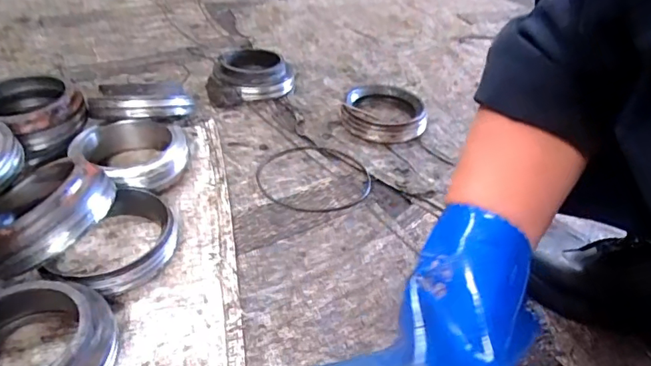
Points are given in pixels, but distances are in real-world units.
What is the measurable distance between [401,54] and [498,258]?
88.9 centimetres

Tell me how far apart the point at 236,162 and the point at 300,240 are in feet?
0.64

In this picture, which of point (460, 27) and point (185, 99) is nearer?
point (185, 99)

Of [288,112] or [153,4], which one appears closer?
[288,112]

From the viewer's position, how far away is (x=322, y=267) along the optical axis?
24.30 inches

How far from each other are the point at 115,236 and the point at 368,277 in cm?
32.6

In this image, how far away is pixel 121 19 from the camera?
123.2cm

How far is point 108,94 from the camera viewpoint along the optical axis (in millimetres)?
742

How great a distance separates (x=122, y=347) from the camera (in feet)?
1.71

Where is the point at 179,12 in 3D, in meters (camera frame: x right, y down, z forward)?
(-0.376, -0.440, 1.279)

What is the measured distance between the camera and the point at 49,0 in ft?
4.35

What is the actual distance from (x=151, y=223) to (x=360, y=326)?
30.7cm

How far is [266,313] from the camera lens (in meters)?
0.56

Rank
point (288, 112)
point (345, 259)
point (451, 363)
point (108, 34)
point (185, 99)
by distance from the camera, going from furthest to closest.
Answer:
point (108, 34) → point (288, 112) → point (185, 99) → point (345, 259) → point (451, 363)

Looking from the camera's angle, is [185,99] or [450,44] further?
[450,44]

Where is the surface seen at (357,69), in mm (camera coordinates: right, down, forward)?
(70, -245, 1057)

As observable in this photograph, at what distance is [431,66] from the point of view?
3.532ft

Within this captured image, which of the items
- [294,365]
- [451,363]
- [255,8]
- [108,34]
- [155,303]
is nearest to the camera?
[451,363]

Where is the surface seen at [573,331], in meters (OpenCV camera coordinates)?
(0.283, 0.169, 0.557)

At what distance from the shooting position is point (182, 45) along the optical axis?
109.6 centimetres

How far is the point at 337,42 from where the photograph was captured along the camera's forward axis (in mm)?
1162

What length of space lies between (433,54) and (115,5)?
844 mm

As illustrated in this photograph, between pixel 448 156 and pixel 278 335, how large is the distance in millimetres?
427
